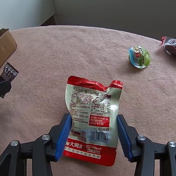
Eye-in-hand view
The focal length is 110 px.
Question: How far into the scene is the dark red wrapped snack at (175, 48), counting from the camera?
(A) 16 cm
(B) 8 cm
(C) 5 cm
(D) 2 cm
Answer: (A)

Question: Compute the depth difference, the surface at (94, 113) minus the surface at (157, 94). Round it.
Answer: -3 cm

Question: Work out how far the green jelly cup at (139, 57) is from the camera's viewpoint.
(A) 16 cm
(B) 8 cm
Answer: (A)

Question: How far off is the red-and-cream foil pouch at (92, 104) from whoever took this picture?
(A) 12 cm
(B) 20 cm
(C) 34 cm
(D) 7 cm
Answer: (A)

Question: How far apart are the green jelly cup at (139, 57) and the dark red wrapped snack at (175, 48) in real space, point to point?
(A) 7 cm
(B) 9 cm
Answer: (B)

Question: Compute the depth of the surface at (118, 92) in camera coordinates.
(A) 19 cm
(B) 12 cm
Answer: (B)

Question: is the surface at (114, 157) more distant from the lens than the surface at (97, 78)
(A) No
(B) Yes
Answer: (A)

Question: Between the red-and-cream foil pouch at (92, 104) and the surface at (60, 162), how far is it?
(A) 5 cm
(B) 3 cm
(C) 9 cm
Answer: (C)

